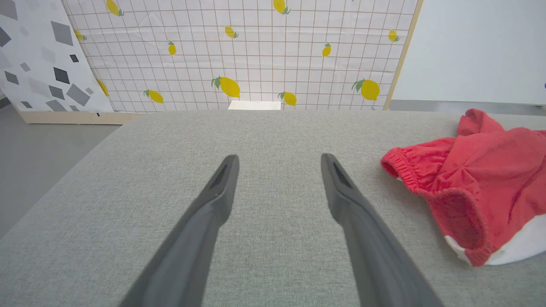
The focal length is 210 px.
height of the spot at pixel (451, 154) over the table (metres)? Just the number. 0.039
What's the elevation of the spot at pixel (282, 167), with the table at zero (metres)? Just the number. 0.000
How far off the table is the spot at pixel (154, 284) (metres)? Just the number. 0.130
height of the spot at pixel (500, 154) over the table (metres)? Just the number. 0.035
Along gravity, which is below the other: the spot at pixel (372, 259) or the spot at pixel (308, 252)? spot at pixel (308, 252)
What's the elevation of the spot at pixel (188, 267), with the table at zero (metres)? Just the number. 0.125
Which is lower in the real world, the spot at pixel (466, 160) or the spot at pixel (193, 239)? spot at pixel (466, 160)
